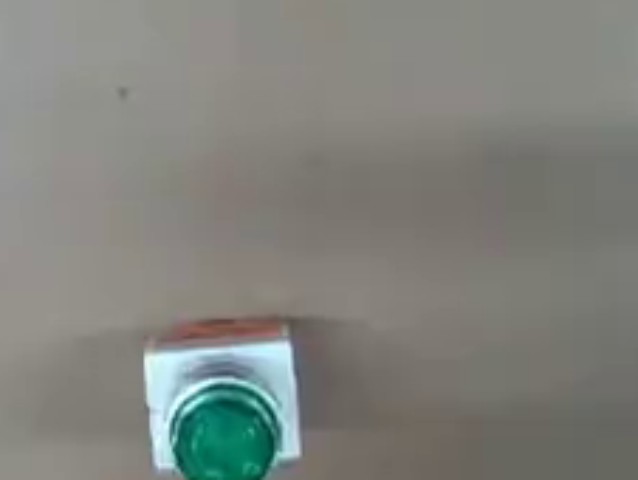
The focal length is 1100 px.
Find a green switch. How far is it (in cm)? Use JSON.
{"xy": [224, 419], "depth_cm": 23.8}
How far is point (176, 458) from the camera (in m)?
0.240
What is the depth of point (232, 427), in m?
0.238
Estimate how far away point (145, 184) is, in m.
0.298
